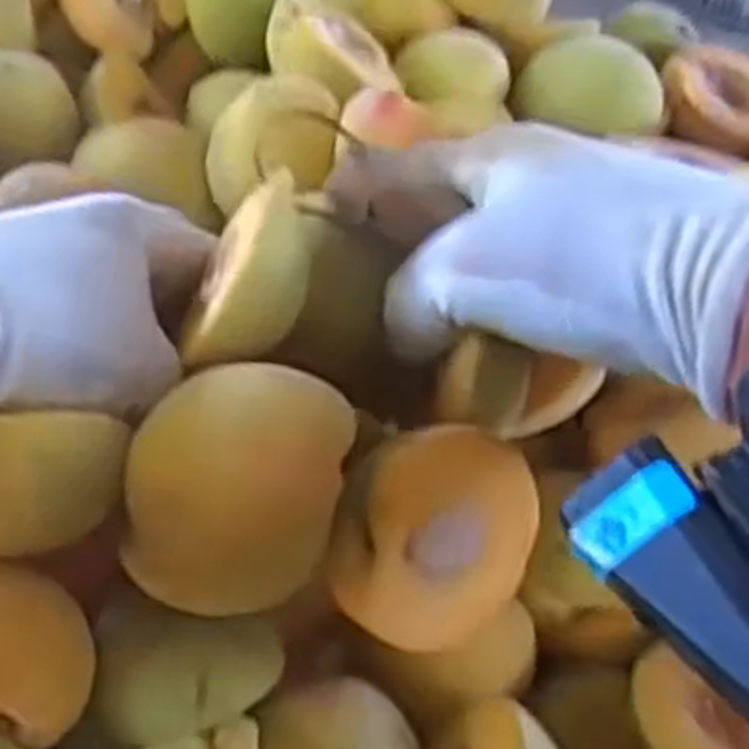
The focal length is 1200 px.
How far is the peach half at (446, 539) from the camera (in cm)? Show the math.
Endpoints: (433, 426), (433, 653)
Real size: about 6.4 cm
Size in pixels = 653 - 426 = 227 px
Depth = focal length * real size / size in pixels = 1200 * 6.4 / 227 = 33.8 cm
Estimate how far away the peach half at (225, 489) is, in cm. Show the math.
Endpoints: (239, 363), (239, 615)
Real size: about 6.5 cm
Size in pixels = 615 - 363 = 252 px
Depth = focal length * real size / size in pixels = 1200 * 6.5 / 252 = 31.0 cm
